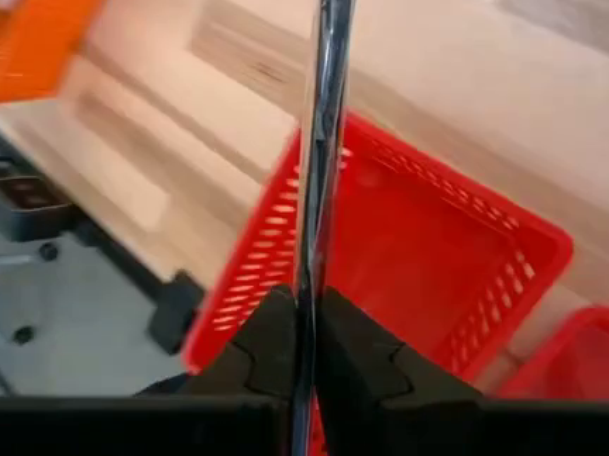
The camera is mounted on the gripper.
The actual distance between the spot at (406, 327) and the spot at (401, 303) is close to 1.3 centimetres.
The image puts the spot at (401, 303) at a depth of 24.6 centimetres.
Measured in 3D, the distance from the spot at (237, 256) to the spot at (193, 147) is 9.7 centimetres.
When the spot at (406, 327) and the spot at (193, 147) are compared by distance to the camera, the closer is the spot at (406, 327).
